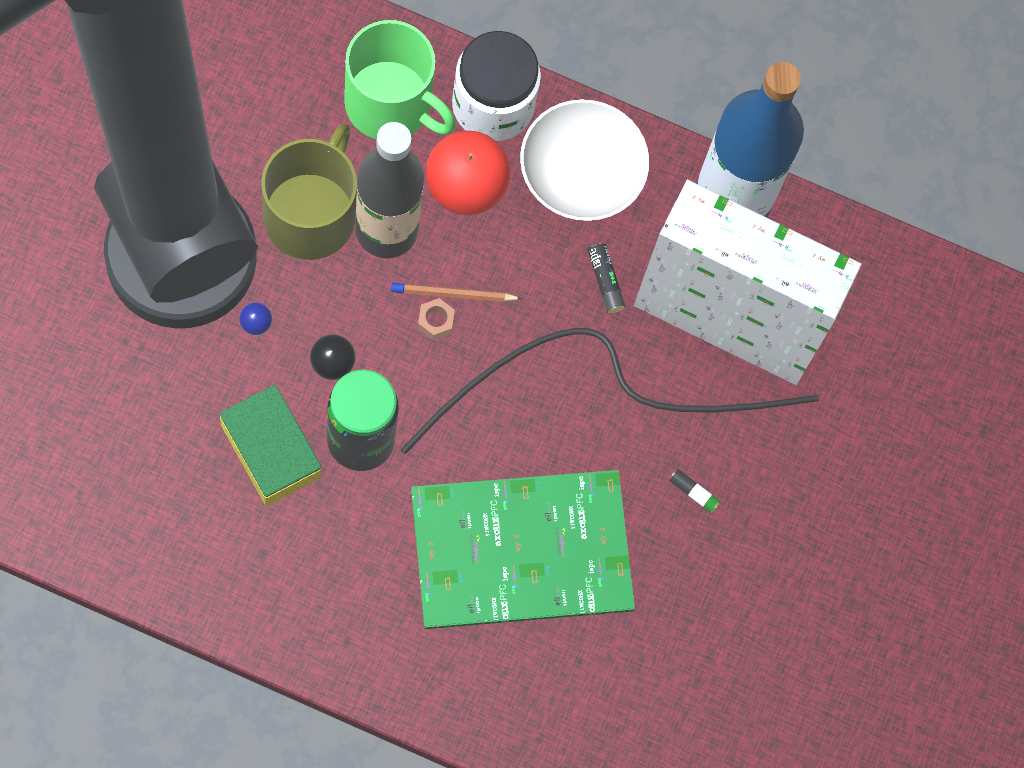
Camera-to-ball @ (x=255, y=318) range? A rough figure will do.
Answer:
253 cm.
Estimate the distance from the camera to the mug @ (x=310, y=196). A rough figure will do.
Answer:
259 cm.
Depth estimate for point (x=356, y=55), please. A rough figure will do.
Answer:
258 cm.
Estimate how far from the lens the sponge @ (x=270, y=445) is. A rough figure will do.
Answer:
248 cm.
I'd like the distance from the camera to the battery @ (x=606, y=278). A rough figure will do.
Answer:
258 cm.
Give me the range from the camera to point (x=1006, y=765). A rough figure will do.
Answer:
249 cm.
